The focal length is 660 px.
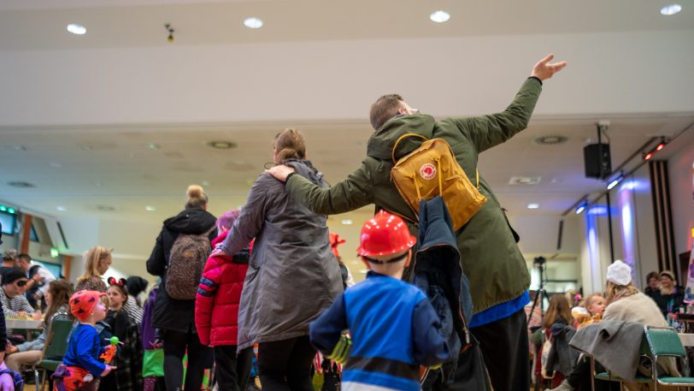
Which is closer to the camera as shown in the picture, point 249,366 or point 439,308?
point 439,308

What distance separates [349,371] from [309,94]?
20.2 ft

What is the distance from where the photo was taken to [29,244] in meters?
15.4

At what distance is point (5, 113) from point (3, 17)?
4.10 feet

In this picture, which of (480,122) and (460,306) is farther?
(480,122)

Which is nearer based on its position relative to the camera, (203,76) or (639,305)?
(639,305)

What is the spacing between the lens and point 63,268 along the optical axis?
669 inches

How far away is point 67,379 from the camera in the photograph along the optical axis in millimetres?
3607

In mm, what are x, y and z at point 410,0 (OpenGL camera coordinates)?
(673, 2060, -7000)

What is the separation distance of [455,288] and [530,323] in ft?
20.5

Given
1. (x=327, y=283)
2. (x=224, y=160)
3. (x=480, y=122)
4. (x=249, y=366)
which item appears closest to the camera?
(x=480, y=122)

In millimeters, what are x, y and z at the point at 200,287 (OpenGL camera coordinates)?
(-710, -447, -3209)

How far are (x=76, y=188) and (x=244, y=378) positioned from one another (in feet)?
33.5

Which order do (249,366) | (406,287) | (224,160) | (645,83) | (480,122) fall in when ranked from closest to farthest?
(406,287) → (480,122) → (249,366) → (645,83) → (224,160)

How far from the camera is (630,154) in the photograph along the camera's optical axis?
956 cm

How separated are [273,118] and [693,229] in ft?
18.8

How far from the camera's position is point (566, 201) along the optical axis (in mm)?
13273

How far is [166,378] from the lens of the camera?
360cm

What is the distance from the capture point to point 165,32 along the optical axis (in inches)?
302

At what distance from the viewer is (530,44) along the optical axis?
7.56m

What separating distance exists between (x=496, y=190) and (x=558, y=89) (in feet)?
15.5

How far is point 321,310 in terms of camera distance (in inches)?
106

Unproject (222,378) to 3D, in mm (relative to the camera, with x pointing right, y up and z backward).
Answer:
(-606, -891, -3227)
